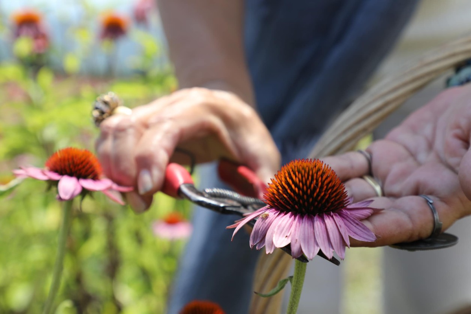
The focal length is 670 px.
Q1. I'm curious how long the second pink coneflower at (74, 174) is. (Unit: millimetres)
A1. The longest visible dimension of the second pink coneflower at (74, 174) is 70 millimetres.

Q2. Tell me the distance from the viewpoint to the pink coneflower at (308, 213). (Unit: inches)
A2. The pink coneflower at (308, 213) lies at roughly 12.5 inches from the camera.

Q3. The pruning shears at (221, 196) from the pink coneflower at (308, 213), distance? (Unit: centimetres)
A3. The distance from the pruning shears at (221, 196) to the pink coneflower at (308, 213) is 11.1 centimetres.

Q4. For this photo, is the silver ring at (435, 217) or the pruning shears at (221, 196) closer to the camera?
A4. Of the silver ring at (435, 217) and the pruning shears at (221, 196), the one in front from the camera's view is the silver ring.

